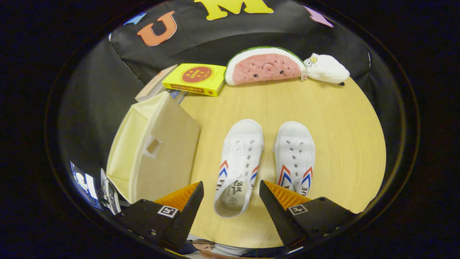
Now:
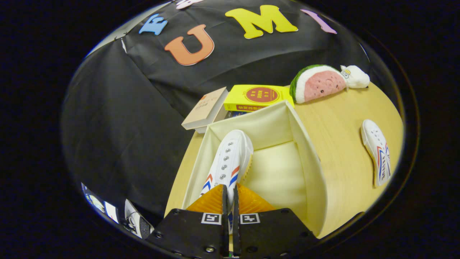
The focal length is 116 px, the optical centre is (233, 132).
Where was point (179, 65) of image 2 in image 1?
[146, 46]
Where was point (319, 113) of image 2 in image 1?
[243, 98]
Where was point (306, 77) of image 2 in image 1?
[239, 59]
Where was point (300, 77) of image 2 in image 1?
[234, 58]
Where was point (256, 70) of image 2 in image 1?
[212, 48]
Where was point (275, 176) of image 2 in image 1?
hidden
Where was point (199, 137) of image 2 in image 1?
hidden
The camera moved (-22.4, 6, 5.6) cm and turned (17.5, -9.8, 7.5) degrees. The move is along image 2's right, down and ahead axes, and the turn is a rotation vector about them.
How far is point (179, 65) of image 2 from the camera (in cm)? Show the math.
Same point in image 1: (146, 46)
Lens distortion: too large to triangulate
Depth by eye ≈ 58.3 cm
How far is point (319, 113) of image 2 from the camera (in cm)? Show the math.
Same point in image 1: (243, 98)
Lens distortion: too large to triangulate
Depth by eye ≈ 33.1 cm
